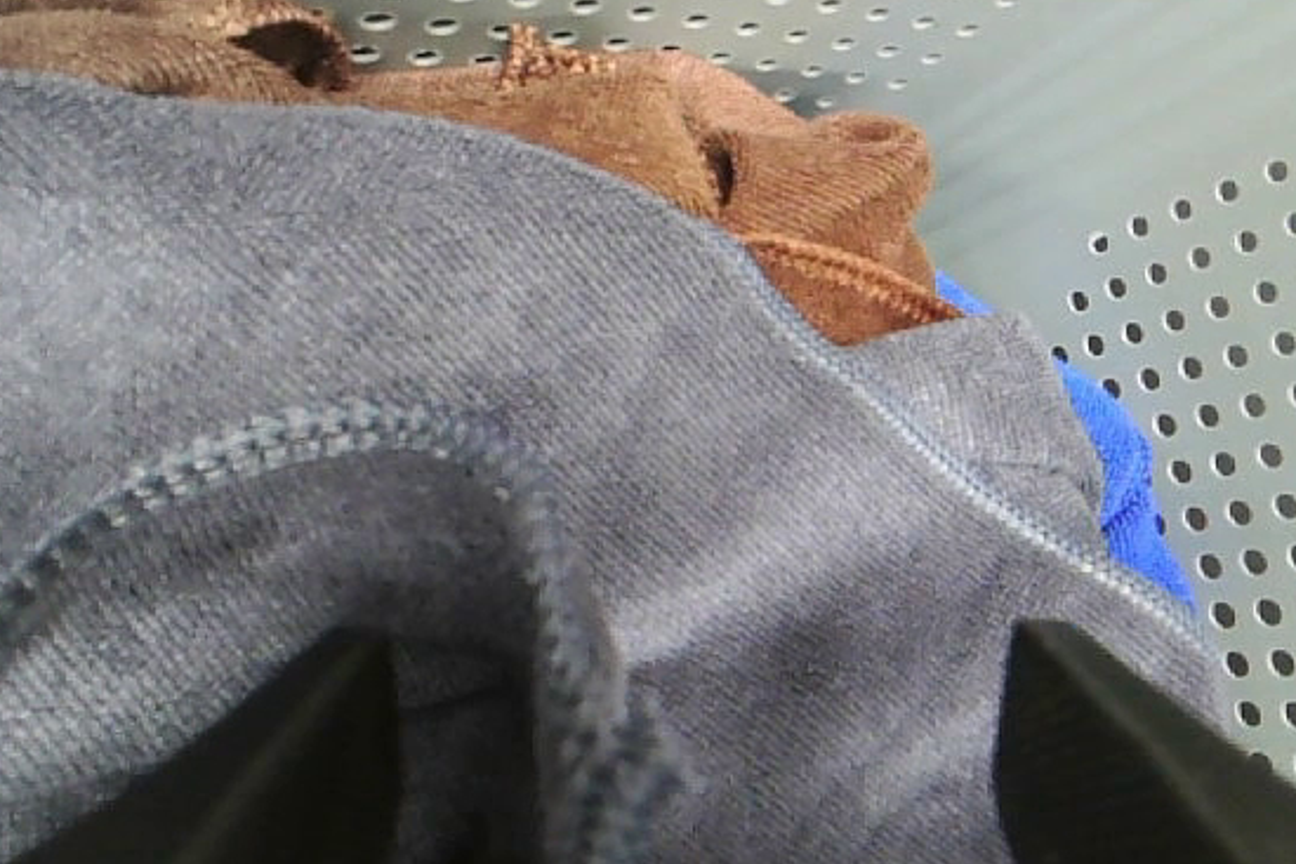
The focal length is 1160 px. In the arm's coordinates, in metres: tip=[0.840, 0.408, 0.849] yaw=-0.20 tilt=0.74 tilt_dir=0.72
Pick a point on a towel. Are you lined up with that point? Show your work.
Towel: pixel (724, 528)
Where the gripper would land if it went straight down: (537, 692)
Offset right in the picture ≈ 0.033 m
Offset up in the picture ≈ 0.024 m
Picture right, in the arm's axes = (cos(yaw), sin(yaw)) = (cos(-0.20), sin(-0.20)) = (0.980, -0.199)
Picture up, in the arm's axes = (-sin(yaw), cos(yaw)) = (0.199, 0.980)
Move = offset right · picture right + offset up · picture up = 0.033 · (0.980, -0.199) + 0.024 · (0.199, 0.980) = (0.037, 0.017) m
New position = tip + move = (0.840, 0.408) + (0.037, 0.017) = (0.877, 0.425) m
Length of the move = √(0.037² + 0.017²) = 0.041 m
Lined up (within 0.02 m)? 0.041 ≥ 0.02, so no
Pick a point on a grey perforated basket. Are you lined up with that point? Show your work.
Grey perforated basket: pixel (1290, 340)
Where the gripper would land if it went straight down: (537, 692)
Offset right in the picture ≈ 0.145 m
Offset up in the picture ≈ 0.065 m
Picture right, in the arm's axes = (cos(yaw), sin(yaw)) = (cos(-0.20), sin(-0.20)) = (0.980, -0.199)
Picture up, in the arm's axes = (-sin(yaw), cos(yaw)) = (0.199, 0.980)
Move = offset right · picture right + offset up · picture up = 0.145 · (0.980, -0.199) + 0.065 · (0.199, 0.980) = (0.155, 0.035) m
New position = tip + move = (0.840, 0.408) + (0.155, 0.035) = (0.995, 0.443) m
Length of the move = √(0.155² + 0.035²) = 0.159 m
Lined up (within 0.02 m)? 0.159 ≥ 0.02, so no
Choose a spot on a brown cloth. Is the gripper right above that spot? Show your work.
Brown cloth: pixel (771, 173)
Where the gripper would land if it went straight down: (537, 692)
Offset right in the picture ≈ 0.042 m
Offset up in the picture ≈ 0.085 m
Picture right, in the arm's axes = (cos(yaw), sin(yaw)) = (cos(-0.20), sin(-0.20)) = (0.980, -0.199)
Picture up, in the arm's axes = (-sin(yaw), cos(yaw)) = (0.199, 0.980)
Move = offset right · picture right + offset up · picture up = 0.042 · (0.980, -0.199) + 0.085 · (0.199, 0.980) = (0.058, 0.075) m
New position = tip + move = (0.840, 0.408) + (0.058, 0.075) = (0.898, 0.483) m
Length of the move = √(0.058² + 0.075²) = 0.095 m
Lined up (within 0.02 m)? 0.095 ≥ 0.02, so no
